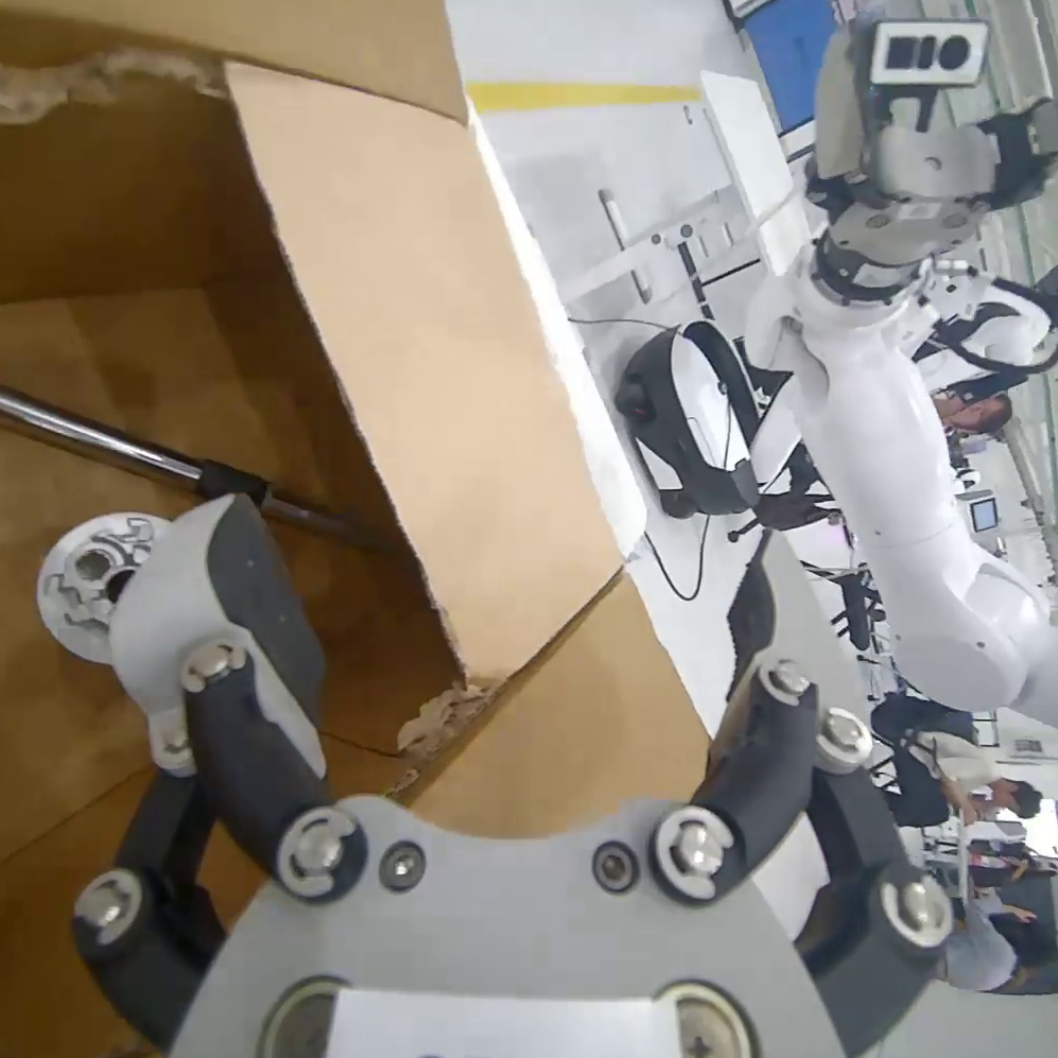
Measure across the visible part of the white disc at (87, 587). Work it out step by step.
Real size ≈ 5.8 cm
Endpoints: (63, 645), (119, 513)
Size in the image = √((119 − 63)² + (645 − 513)²) = 143 px
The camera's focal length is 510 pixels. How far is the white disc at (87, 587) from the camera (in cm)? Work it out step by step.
Depth = focal length × real size / size in the image = 510 × 5.8 / 143 = 20.7 cm
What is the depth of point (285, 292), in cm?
31.2
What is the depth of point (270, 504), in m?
0.284
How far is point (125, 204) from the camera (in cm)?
18.5
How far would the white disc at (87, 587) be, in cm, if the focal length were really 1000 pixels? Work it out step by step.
Depth = focal length × real size / size in the image = 1000 × 5.8 / 143 = 40.6 cm
